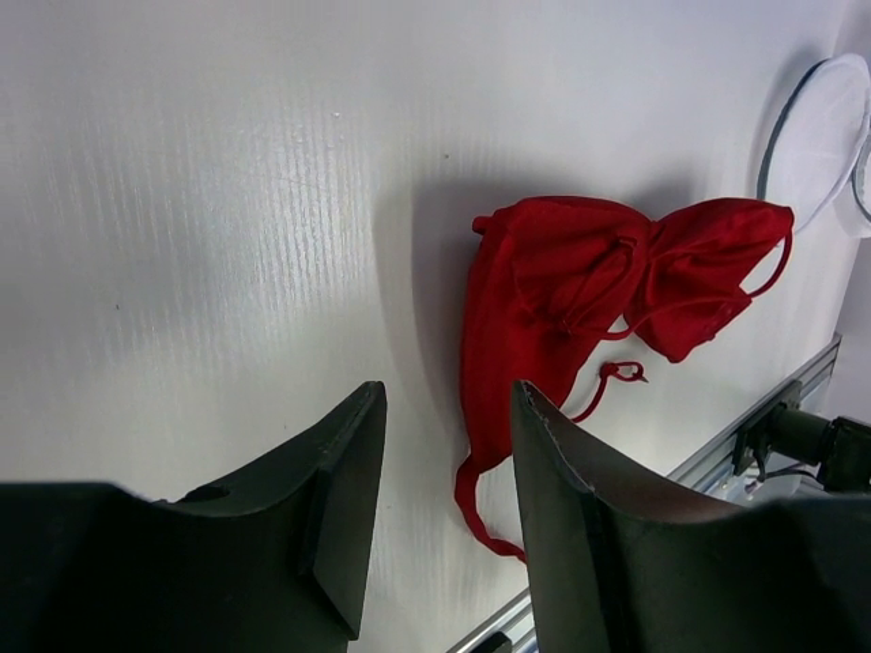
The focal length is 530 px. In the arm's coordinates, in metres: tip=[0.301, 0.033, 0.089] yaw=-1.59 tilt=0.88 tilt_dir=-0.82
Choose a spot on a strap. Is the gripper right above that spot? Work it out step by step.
Strap: at (467, 475)
Where the gripper would land: (315, 330)
Offset right in the picture: about 0.081 m
Offset up in the picture: about -0.099 m
Picture right, in the arm's axes = (cos(yaw), sin(yaw)) = (cos(-1.59), sin(-1.59)) = (-0.019, -1.000)
Picture up, in the arm's axes = (-sin(yaw), cos(yaw)) = (1.000, -0.019)
Move = offset right * picture right + offset up * picture up = 0.081 * (-0.019, -1.000) + (-0.099) * (1.000, -0.019) = (-0.101, -0.079) m
New position = tip + move = (0.301, 0.033) + (-0.101, -0.079) = (0.200, -0.046) m
Length of the move = sqrt((-0.101)^2 + (-0.079)^2) = 0.128 m
Lined up (within 0.02 m)? 0.128 >= 0.02, so no
